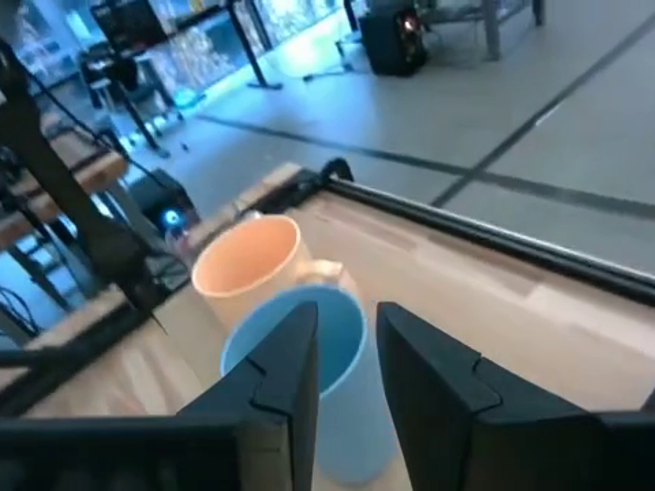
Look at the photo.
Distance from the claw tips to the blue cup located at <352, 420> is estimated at 5 in.
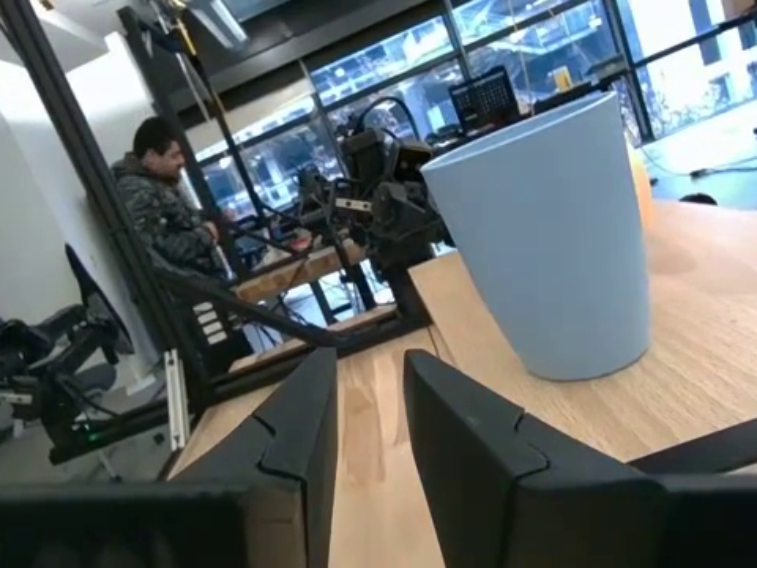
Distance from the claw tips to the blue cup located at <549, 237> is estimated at 4 in.
